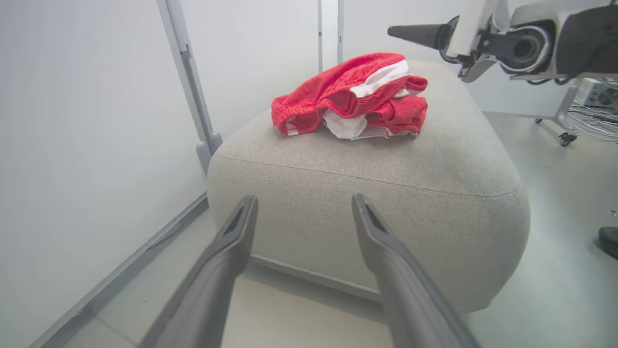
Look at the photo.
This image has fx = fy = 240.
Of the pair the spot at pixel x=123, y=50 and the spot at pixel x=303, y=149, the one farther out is the spot at pixel x=123, y=50.
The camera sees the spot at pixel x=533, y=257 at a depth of 59.7 centimeters.
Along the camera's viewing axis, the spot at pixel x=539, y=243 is 63.3 centimeters out.
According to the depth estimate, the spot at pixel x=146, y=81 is 55.2 centimeters from the camera.
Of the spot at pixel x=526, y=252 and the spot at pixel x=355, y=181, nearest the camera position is the spot at pixel x=355, y=181.
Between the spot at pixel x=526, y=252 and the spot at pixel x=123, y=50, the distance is 110.2 centimeters.
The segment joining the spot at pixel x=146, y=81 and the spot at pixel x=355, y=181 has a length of 55.7 centimeters.
